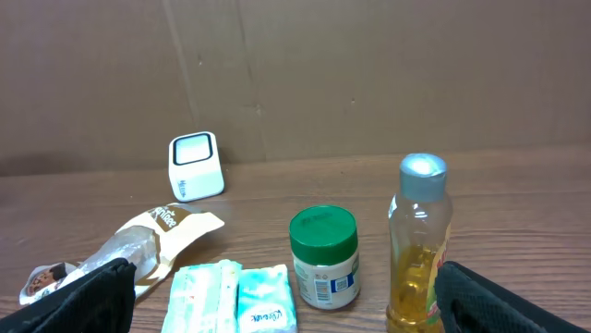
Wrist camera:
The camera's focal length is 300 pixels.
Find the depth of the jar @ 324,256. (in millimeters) 260
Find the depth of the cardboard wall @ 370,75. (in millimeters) 545
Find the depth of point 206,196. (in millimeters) 538
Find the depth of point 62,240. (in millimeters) 474
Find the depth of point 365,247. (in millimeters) 370
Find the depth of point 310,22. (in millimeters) 524
